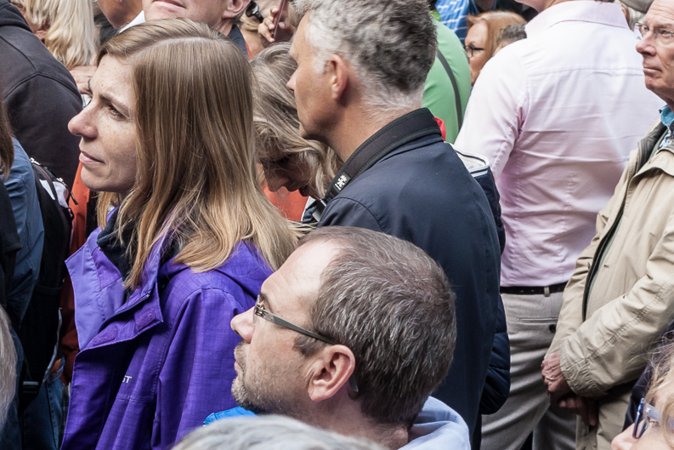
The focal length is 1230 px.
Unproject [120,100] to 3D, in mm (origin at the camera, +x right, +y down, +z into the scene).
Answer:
(-532, -305, 2999)

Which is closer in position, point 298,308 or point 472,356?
point 298,308

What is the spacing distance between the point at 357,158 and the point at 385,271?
0.75 meters

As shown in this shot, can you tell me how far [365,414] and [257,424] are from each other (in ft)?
2.21

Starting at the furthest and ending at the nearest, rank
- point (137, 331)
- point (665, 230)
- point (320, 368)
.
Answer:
point (665, 230) → point (137, 331) → point (320, 368)

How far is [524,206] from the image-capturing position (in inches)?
167

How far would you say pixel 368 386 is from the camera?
2.16 meters

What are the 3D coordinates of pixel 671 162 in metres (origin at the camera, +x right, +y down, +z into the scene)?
(1.04, -0.20, 3.82)

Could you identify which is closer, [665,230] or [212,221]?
[212,221]

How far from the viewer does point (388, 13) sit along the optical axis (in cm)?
295

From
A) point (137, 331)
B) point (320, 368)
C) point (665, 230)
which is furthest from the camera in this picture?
point (665, 230)

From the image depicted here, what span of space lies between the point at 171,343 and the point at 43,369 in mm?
1180

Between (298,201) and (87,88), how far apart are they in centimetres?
102

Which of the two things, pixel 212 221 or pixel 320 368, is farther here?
pixel 212 221

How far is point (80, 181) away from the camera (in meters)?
3.96

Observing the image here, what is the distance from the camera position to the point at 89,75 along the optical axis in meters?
4.68

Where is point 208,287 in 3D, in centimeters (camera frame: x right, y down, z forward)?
(-27, 13, 259)

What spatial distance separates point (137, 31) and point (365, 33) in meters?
0.56

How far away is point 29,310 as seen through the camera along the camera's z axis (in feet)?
11.7

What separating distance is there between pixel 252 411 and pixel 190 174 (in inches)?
28.3

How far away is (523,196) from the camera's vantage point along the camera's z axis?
424 centimetres

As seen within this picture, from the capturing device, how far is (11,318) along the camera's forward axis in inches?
132

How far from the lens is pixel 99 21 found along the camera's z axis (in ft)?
20.1
